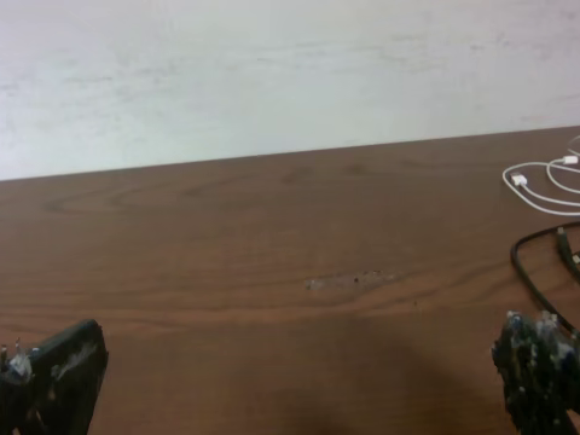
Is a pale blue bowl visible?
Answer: No.
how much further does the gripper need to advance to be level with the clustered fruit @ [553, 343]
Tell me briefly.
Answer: I can't tell, because I don't see any clustered fruit.
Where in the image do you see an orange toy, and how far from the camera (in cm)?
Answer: The camera can't see the orange toy from here.
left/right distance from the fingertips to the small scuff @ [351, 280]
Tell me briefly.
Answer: 5.1 cm to the right or so.
